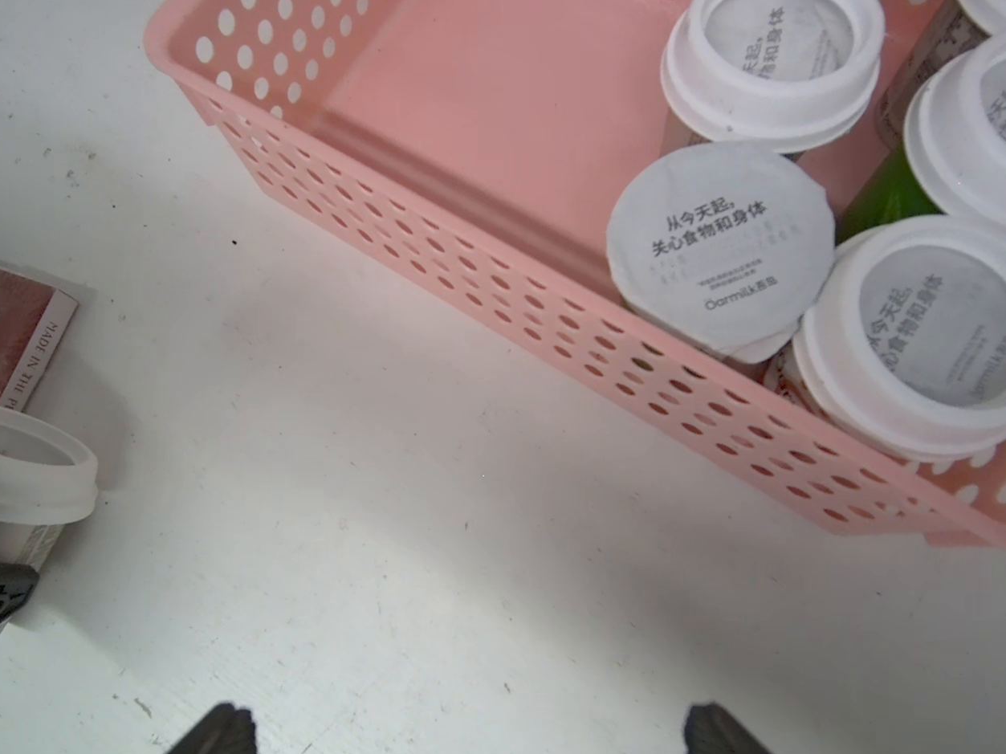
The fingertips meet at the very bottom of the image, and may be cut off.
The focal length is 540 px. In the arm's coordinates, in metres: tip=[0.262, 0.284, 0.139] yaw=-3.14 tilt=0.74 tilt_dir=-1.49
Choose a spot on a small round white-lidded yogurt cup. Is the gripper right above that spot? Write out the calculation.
Small round white-lidded yogurt cup: pixel (930, 347)
Where the gripper would land: (481, 654)
Error right in the image ≈ 0.141 m
Error up in the image ≈ 0.092 m
Image right, in the arm's axes = (cos(yaw), sin(yaw)) = (cos(-3.14), sin(-3.14)) = (-1.000, -0.002)
Image up, in the arm's axes = (-sin(yaw), cos(yaw)) = (0.002, -1.000)
Move = error right × image right + error up × image up = 0.141 × (-1.000, -0.002) + 0.092 × (0.002, -1.000) = (-0.141, -0.092) m
Target = tip + move = (0.262, 0.284) + (-0.141, -0.092) = (0.121, 0.192) m
Distance to move = √((-0.141)² + (-0.092)²) = 0.168 m
Lined up (within 0.02 m)? 0.168 ≥ 0.02, so no
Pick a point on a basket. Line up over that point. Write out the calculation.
Basket: pixel (428, 93)
Where the gripper would land: (481, 654)
Error right in the image ≈ -0.027 m
Error up in the image ≈ 0.263 m
Image right, in the arm's axes = (cos(yaw), sin(yaw)) = (cos(-3.14), sin(-3.14)) = (-1.000, -0.002)
Image up, in the arm's axes = (-sin(yaw), cos(yaw)) = (0.002, -1.000)
Move = error right × image right + error up × image up = -0.027 × (-1.000, -0.002) + 0.263 × (0.002, -1.000) = (0.028, -0.263) m
Target = tip + move = (0.262, 0.284) + (0.028, -0.263) = (0.290, 0.021) m
Distance to move = √(0.028² + (-0.263)²) = 0.264 m
Lined up to begin with (within 0.02 m)? 0.264 ≥ 0.02, so no
